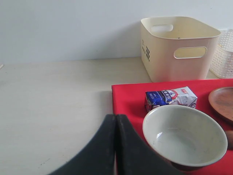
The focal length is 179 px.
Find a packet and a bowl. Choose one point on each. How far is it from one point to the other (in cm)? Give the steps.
Packet: pixel (171, 98), depth ≈ 35.2 cm
Bowl: pixel (184, 135), depth ≈ 32.6 cm
Offset in the image plane ≈ 6.6 cm
Depth offset = 35.2 − 32.6 = 2.6 cm
Straight-line distance = √(offset in the image plane² + depth offset²) = √(6.6² + 2.6²) = 7.1 cm
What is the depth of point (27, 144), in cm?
34.3
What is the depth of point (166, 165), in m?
0.064
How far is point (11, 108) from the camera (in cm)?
44.2
